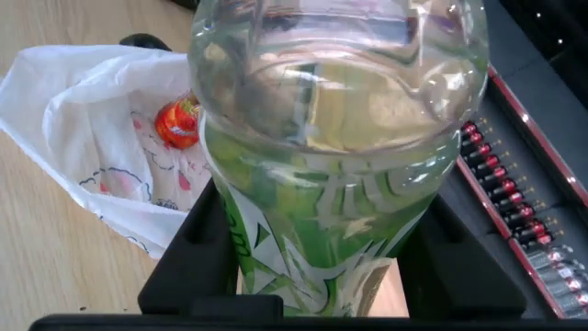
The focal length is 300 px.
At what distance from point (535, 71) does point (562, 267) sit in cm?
109.5

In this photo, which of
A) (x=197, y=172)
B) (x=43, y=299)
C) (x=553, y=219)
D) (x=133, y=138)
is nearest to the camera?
(x=43, y=299)

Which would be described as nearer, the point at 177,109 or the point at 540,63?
the point at 177,109

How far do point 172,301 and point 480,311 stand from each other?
6.7 centimetres

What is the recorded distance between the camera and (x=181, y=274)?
0.233 feet

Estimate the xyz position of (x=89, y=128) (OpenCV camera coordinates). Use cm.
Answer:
(-21.1, -3.9, 31.0)

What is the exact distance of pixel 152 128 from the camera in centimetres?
40.3

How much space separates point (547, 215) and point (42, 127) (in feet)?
7.049

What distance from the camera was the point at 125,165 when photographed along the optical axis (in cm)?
33.0

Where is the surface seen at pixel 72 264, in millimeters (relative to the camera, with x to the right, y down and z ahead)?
(-186, 83, 251)

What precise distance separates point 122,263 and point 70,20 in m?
0.340

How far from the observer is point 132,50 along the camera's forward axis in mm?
354

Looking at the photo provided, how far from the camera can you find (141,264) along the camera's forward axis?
29.5 centimetres

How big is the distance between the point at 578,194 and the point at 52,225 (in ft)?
6.966

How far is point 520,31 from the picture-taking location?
1781 millimetres

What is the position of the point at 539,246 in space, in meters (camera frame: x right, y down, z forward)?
(1.347, 0.442, 1.626)

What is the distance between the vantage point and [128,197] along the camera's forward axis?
1.018 ft

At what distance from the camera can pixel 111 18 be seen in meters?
0.468

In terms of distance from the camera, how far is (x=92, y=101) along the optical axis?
12.34 inches

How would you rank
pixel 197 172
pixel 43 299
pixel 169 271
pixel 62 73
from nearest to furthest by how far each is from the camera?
1. pixel 169 271
2. pixel 43 299
3. pixel 62 73
4. pixel 197 172

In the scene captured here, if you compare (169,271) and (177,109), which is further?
(177,109)

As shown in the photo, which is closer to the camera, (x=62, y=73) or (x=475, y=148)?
(x=62, y=73)
